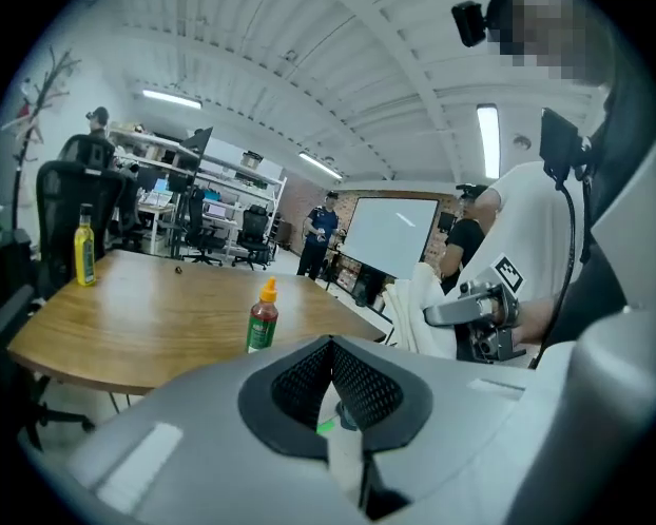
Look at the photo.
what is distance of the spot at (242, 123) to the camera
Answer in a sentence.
In camera coordinates, the spot at (242, 123) has a depth of 2.50 metres.
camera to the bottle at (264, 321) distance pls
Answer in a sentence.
Measured from the camera, the bottle at (264, 321) is 0.29 metres away.
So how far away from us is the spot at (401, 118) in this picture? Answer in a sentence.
The camera sees the spot at (401, 118) at a depth of 1.70 metres.
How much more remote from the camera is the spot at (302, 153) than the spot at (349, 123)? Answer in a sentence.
Along the optical axis, the spot at (302, 153) is offset behind the spot at (349, 123) by 0.73 metres.
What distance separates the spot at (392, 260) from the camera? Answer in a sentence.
The distance from the camera to the spot at (392, 260) is 1.65 metres.
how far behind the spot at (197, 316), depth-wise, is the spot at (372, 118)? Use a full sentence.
The depth of the spot at (372, 118) minus the depth of the spot at (197, 316) comes out to 1.58 metres.
